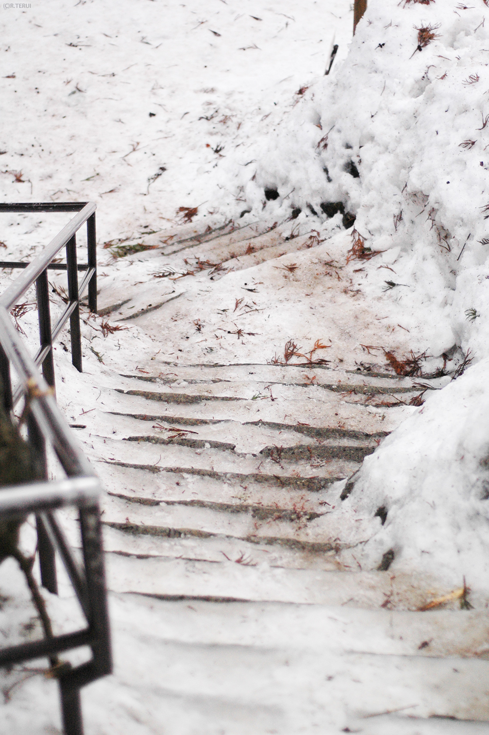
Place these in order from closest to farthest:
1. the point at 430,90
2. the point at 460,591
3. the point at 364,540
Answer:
the point at 460,591 → the point at 364,540 → the point at 430,90

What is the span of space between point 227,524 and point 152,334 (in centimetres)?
244

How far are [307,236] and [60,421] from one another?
4.80 meters

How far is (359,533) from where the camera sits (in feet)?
8.64

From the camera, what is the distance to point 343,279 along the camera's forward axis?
16.5 ft

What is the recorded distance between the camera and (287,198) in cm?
634

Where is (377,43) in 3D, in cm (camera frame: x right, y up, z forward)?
(139, 339, 563)

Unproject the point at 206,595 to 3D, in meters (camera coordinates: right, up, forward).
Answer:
(-0.16, -0.96, 2.26)

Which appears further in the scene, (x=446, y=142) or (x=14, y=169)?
(x=14, y=169)

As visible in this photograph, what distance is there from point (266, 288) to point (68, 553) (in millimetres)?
3905

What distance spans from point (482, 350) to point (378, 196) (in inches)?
90.1

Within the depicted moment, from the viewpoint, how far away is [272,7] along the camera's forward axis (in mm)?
10586

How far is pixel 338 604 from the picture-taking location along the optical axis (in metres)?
2.21

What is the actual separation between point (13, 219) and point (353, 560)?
22.2 ft

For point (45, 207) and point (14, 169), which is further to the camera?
point (14, 169)

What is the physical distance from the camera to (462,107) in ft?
15.0

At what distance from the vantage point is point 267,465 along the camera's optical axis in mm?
3209

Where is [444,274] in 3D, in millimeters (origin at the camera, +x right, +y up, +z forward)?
(1649, 769, 4441)

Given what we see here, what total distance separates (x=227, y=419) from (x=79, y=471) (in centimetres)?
231

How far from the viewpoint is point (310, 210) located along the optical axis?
19.9ft

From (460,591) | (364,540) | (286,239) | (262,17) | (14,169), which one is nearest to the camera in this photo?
(460,591)

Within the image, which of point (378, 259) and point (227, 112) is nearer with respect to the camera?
point (378, 259)

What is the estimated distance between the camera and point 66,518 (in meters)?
2.62
